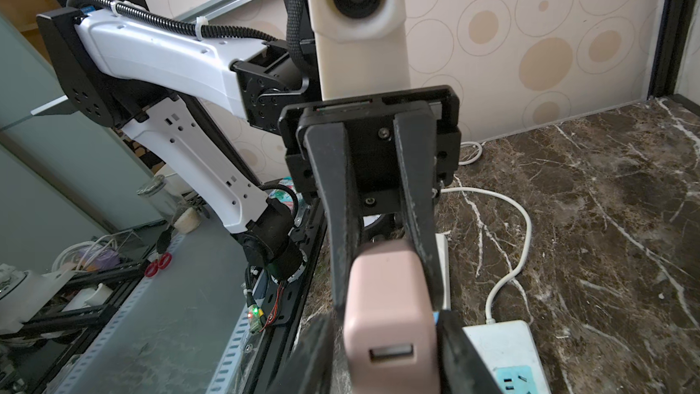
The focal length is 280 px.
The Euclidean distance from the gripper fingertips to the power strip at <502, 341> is 287 millimetres.
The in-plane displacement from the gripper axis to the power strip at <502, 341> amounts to 132 millimetres right and 214 millimetres down.
